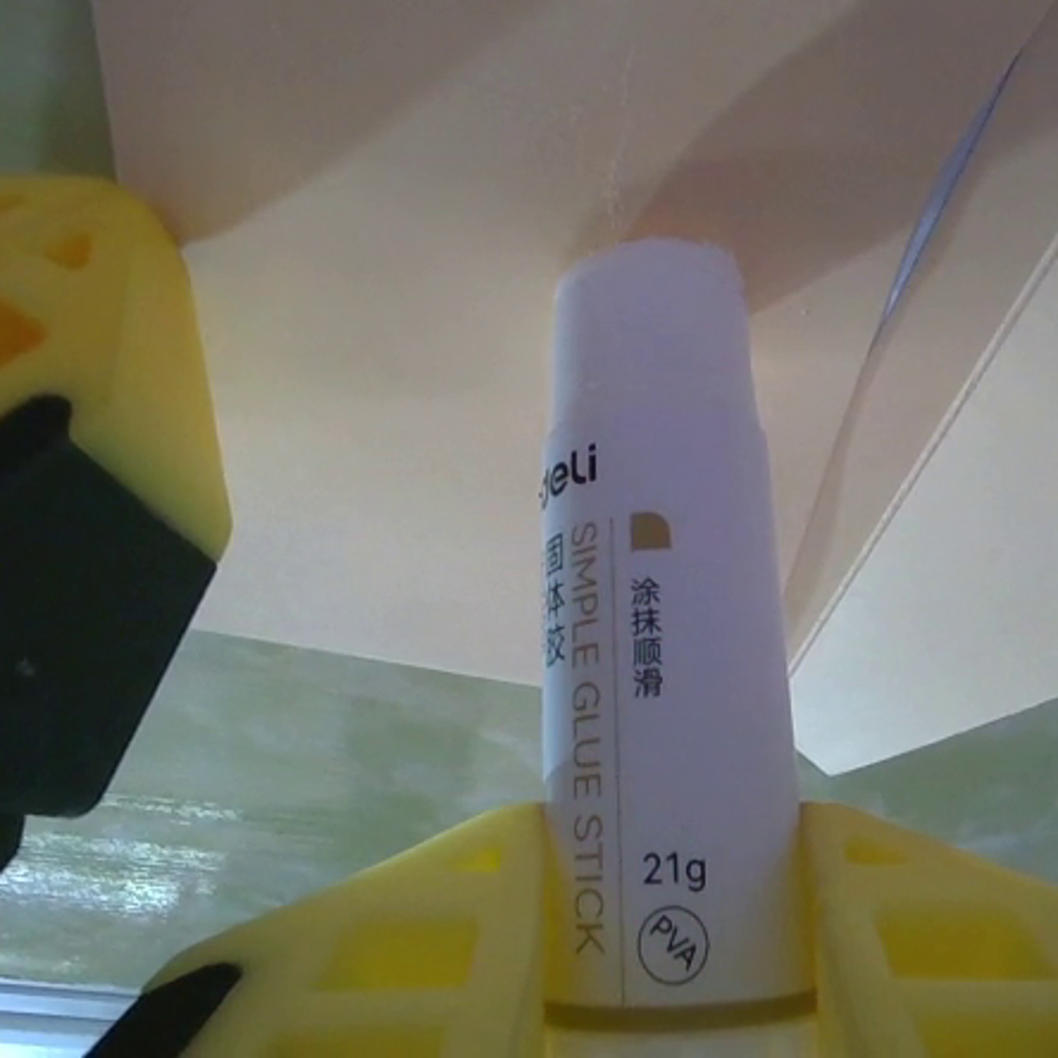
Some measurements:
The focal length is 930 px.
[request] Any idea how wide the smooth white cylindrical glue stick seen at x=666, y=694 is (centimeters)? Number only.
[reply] 2.3
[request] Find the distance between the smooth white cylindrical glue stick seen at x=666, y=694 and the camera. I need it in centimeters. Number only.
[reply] 8.4
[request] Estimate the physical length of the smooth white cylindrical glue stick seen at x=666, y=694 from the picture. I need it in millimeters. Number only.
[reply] 75
